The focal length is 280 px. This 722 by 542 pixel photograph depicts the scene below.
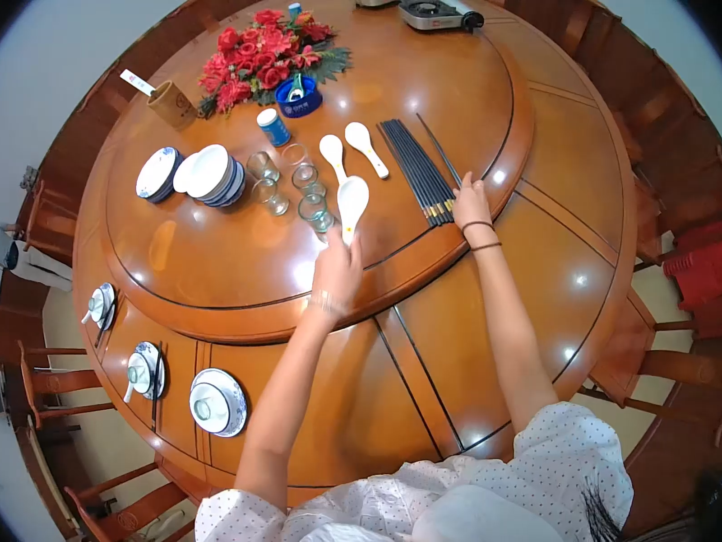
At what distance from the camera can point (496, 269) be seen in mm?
355

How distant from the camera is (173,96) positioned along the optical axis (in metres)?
0.56

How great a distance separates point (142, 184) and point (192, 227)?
0.27m

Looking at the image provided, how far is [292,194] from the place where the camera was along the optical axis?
0.54 meters

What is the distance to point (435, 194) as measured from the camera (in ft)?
1.61

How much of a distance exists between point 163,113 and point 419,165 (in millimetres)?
781

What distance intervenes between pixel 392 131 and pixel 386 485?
619 mm

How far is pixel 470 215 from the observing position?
388 millimetres

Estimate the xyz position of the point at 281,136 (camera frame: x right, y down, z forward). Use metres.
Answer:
(-0.174, -0.296, 0.542)

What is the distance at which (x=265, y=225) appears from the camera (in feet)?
1.75

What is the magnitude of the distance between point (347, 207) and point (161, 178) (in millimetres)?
587

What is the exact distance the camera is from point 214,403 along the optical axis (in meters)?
0.52

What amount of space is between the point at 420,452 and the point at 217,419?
0.43 meters

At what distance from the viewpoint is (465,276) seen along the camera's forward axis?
0.51 m

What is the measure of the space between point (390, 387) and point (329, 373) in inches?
4.75

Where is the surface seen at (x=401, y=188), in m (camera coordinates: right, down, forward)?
(0.081, -0.163, 0.531)

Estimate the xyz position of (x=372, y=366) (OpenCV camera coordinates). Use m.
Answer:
(0.022, 0.181, 0.503)

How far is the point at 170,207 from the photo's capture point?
576 mm
